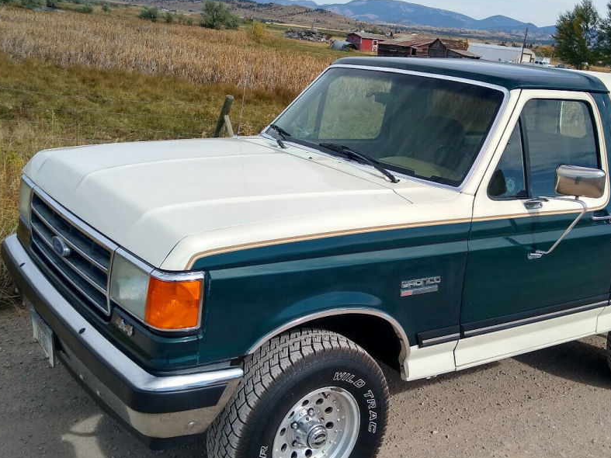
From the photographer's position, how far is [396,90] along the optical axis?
388 cm

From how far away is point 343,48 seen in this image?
7021cm

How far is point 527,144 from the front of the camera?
3443 mm

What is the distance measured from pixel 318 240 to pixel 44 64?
65.0 ft

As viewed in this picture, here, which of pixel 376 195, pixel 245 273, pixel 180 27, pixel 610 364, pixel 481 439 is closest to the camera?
pixel 245 273

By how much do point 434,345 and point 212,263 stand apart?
1.27m

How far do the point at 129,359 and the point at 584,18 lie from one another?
65.5 meters

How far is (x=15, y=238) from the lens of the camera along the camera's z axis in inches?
150

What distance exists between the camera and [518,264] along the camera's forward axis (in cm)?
335

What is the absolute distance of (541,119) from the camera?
3.52 m

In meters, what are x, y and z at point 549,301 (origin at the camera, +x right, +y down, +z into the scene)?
(1.36, 0.40, 3.58)

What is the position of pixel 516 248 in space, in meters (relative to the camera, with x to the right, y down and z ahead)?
(1.09, 0.10, 3.31)

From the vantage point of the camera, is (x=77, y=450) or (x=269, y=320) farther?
(x=77, y=450)

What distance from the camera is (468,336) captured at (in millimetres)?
3303

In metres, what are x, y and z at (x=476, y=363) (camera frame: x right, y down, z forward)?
(0.90, 0.71, 3.44)

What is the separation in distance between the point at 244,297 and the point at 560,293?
1.96 metres

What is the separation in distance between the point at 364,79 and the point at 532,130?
118 cm

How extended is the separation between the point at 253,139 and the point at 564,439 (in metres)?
2.68

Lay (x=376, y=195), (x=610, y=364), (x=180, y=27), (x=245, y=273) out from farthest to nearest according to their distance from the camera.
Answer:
1. (x=180, y=27)
2. (x=610, y=364)
3. (x=376, y=195)
4. (x=245, y=273)

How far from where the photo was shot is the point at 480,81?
138 inches

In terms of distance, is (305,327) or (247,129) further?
(247,129)

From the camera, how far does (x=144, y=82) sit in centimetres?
1937
